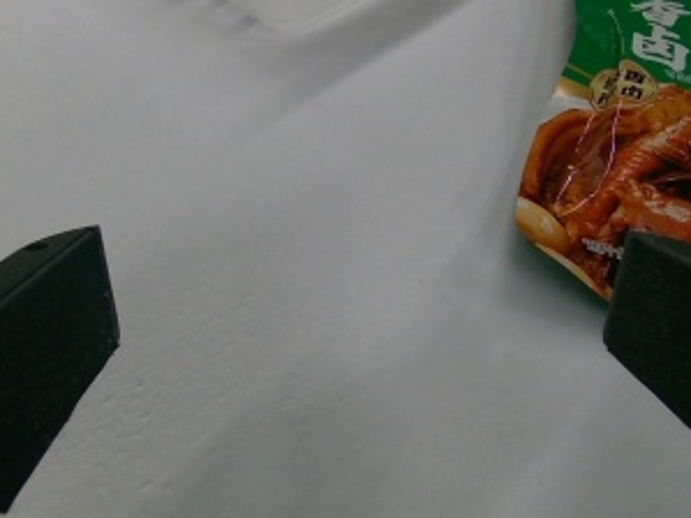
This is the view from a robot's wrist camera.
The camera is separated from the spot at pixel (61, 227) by 174 millimetres.
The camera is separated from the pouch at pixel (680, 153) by 169 millimetres.
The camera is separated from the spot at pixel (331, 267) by 166 millimetres.
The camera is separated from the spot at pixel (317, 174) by 188 millimetres.
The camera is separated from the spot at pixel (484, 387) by 144 millimetres.
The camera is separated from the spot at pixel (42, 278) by 70 millimetres.
